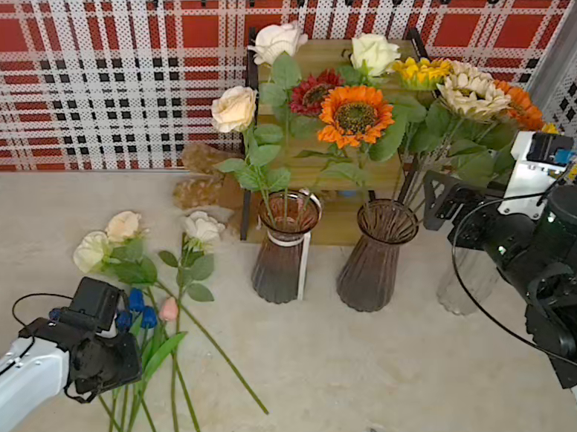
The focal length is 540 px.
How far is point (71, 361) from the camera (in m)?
0.628
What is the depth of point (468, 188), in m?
0.590
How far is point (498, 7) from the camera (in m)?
0.978
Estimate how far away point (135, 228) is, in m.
1.094
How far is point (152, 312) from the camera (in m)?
0.999
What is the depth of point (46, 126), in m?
1.195
